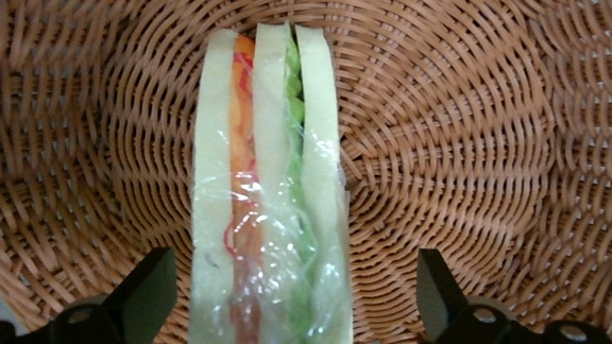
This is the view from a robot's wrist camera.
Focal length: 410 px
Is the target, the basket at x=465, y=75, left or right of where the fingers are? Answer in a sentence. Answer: Relative to the end effector, the basket at x=465, y=75 falls on the right.
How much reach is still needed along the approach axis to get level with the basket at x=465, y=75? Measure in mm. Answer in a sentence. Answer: Ignoring sideways offset, the basket at x=465, y=75 is ahead of the fingertips along the gripper's axis by 25 mm.
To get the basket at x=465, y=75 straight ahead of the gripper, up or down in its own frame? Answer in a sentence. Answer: In gripper coordinates, the vertical direction toward the basket at x=465, y=75 is up.
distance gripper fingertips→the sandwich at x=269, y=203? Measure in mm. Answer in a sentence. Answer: From the end effector fingertips to the sandwich at x=269, y=203 it is 44 mm.
